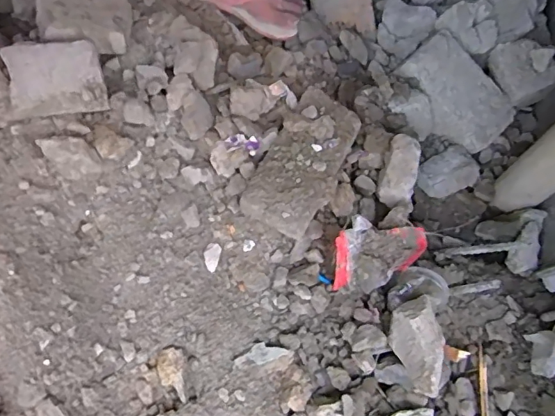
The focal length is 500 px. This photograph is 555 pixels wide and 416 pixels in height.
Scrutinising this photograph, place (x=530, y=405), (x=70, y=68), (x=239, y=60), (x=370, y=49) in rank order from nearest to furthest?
(x=530, y=405)
(x=70, y=68)
(x=239, y=60)
(x=370, y=49)

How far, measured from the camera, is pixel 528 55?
80.5cm

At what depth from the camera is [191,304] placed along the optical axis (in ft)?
2.21

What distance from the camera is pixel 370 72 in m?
0.88

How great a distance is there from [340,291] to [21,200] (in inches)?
18.34

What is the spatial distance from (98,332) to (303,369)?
0.899 feet

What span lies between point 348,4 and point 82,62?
48.6cm

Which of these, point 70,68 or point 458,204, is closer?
point 70,68

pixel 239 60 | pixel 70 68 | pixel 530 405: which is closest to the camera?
pixel 530 405

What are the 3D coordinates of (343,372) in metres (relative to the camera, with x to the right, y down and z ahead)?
(0.088, 0.219, 0.664)

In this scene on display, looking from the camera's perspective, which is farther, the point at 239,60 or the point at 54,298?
the point at 239,60

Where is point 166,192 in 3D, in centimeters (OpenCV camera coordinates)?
(-16.6, -2.3, 75.3)

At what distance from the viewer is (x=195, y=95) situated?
0.76m

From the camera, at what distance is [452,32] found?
84.0 cm

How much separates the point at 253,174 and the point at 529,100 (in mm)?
546

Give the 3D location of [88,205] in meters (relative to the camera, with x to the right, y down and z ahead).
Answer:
(-0.278, -0.004, 0.744)

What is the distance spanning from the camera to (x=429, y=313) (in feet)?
2.06

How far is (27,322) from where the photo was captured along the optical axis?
2.079 feet

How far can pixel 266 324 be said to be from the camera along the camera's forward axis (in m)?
0.69

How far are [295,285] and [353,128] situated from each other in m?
0.24

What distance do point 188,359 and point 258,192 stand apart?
235 mm

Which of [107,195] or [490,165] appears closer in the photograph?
[107,195]

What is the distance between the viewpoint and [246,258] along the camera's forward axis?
710mm
